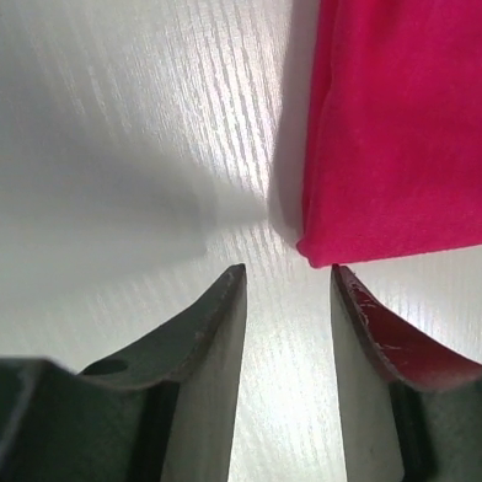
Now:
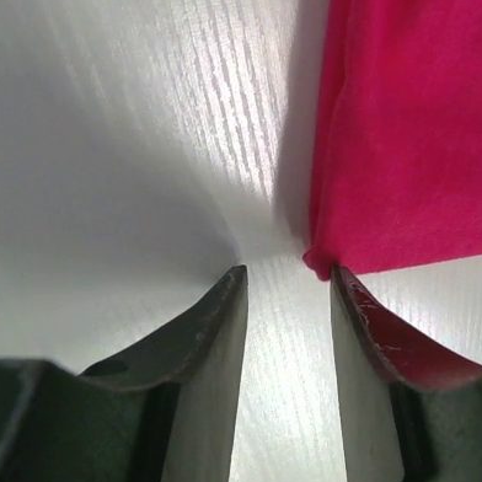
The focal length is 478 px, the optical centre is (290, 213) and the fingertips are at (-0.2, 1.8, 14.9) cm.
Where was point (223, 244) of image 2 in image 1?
[220, 234]
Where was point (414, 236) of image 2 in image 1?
[399, 227]
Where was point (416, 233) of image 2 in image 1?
[400, 224]
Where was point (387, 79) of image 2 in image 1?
[372, 83]
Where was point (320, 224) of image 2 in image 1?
[311, 214]
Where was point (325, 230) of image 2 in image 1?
[315, 220]
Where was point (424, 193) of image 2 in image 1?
[407, 187]
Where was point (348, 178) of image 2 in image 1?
[335, 171]
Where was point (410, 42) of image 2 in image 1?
[391, 50]
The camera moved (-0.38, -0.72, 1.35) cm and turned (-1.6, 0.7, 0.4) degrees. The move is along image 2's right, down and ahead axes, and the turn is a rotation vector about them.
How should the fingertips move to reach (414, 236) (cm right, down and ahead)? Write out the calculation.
In image 1: (399, 227)
Lens distortion: small
Without the rotation = (399, 227) rotated by (1.6, -0.7, -0.4) degrees = (393, 213)
Parallax in y = 213 − 236 = -23 px
Pixels from centre = 213 − 213 = 0 px
Depth = (focal length × move down − pixels from centre × move ahead) ÷ parallax = (478 × (-0.72) − 0 × 1.35) ÷ (-23) = (-344.16 − 0) ÷ (-23) = -344.16 ÷ (-23) = 15.0 cm
Right of the camera = (x − centre x) × depth ÷ focal length = (414 − 290) × 15.0 ÷ 478 = 3.9 cm
Down from the camera = (y − centre y) × depth ÷ focal length = (236 − 213) × 15.0 ÷ 478 = 0.7 cm
From the fingertips = (right, down, depth) − fingertips = (3.9, 0.7, 15.0) − (-0.2, 1.8, 14.9) = (4.1, -1.1, 0.1) cm
Between the fingers? maybe
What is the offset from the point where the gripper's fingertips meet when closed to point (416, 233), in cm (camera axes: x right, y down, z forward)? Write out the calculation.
In image 1: (400, 224)
Lens distortion: small
Without the rotation = (400, 224) rotated by (1.6, -0.7, -0.4) degrees = (394, 210)
Parallax in y = 210 − 233 = -23 px
Pixels from centre = 210 − 213 = -3 px
Depth = (focal length × move down − pixels from centre × move ahead) ÷ parallax = (478 × (-0.72) − (-3) × 1.35) ÷ (-23) = (-344.16 − (-4.05)) ÷ (-23) = -340.11 ÷ (-23) = 14.8 cm
Right of the camera = (x − centre x) × depth ÷ focal length = (416 − 290) × 14.8 ÷ 478 = 3.9 cm
Down from the camera = (y − centre y) × depth ÷ focal length = (233 − 213) × 14.8 ÷ 478 = 0.6 cm
From the fingertips = (right, down, depth) − fingertips = (3.9, 0.6, 14.8) − (-0.2, 1.8, 14.9) = (4.1, -1.2, -0.1) cm
Between the fingers? maybe
